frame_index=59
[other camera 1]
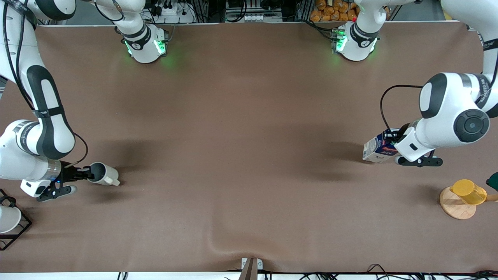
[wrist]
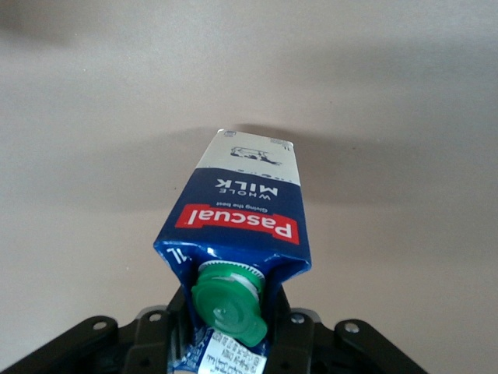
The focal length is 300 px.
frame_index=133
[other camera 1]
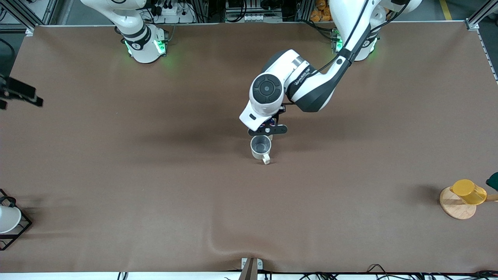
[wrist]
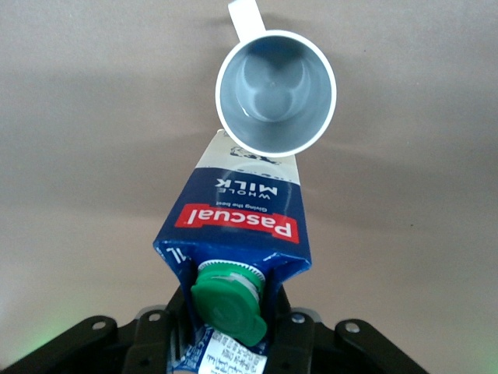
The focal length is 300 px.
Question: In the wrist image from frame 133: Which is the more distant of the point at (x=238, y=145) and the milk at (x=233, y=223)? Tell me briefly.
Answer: It would be the point at (x=238, y=145).

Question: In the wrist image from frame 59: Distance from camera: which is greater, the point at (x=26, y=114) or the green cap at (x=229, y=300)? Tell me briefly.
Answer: The point at (x=26, y=114) is further away.

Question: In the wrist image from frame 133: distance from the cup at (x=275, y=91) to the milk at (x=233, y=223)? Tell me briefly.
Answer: Roughly 7.7 inches in a straight line.

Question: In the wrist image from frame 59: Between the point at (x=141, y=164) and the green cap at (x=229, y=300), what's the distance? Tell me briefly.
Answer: Just about 11.3 inches.

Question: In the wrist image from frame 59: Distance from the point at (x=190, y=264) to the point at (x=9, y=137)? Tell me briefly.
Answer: Approximately 14.6 inches.

